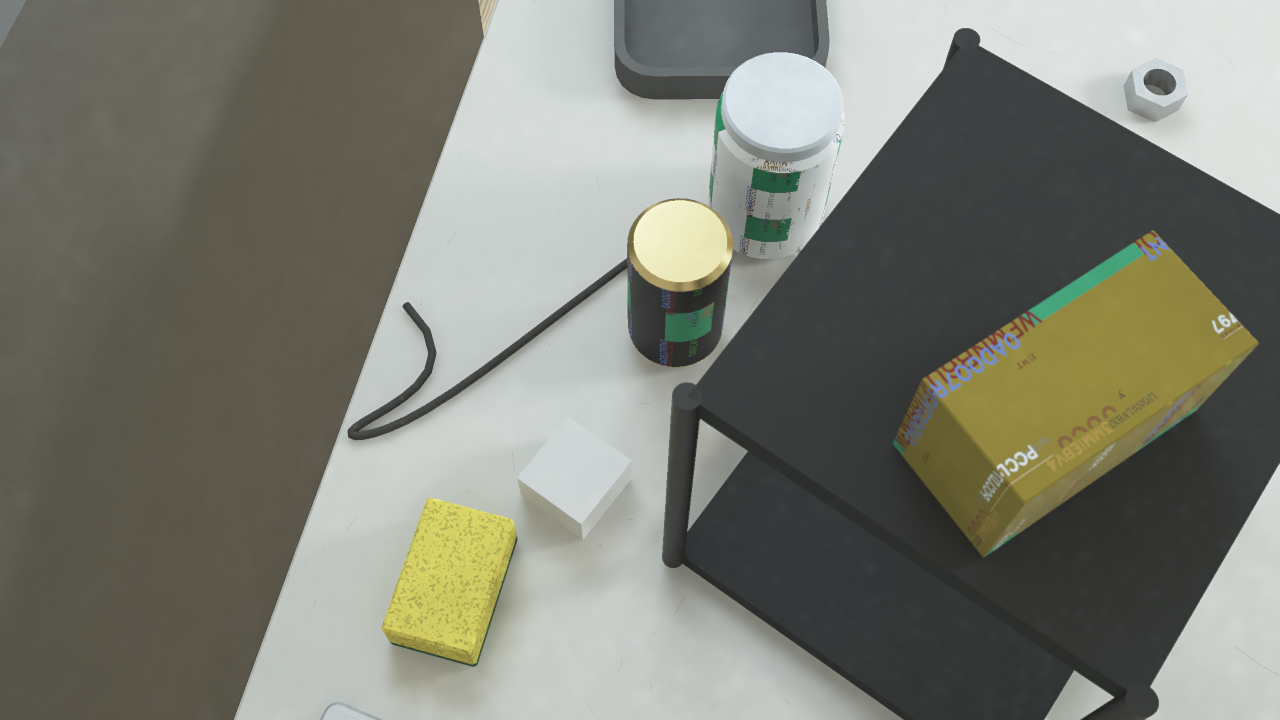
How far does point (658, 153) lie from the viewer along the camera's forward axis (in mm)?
1049

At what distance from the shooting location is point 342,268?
1.585 m

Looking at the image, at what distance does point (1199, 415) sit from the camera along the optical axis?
675 millimetres

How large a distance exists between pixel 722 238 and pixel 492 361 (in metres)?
0.194

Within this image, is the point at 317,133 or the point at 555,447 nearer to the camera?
the point at 555,447

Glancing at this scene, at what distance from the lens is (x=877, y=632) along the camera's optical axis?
0.883 metres

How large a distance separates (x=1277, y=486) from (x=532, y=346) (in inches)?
20.03

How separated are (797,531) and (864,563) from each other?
47 millimetres

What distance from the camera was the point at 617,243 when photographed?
1.017 meters

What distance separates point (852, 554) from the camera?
35.60 inches

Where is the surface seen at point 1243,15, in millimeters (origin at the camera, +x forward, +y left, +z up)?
(1104, -470, 268)

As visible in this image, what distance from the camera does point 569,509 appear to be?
899 mm

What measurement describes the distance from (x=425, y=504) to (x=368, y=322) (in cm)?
86.5

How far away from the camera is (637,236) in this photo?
0.880 meters

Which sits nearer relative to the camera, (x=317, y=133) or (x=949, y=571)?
(x=949, y=571)

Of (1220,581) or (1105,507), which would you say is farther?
(1220,581)

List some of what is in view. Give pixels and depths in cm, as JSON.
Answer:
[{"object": "can", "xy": [678, 281], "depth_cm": 86.7}]

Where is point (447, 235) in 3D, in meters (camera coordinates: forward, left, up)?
(1.019, 0.138, 0.090)
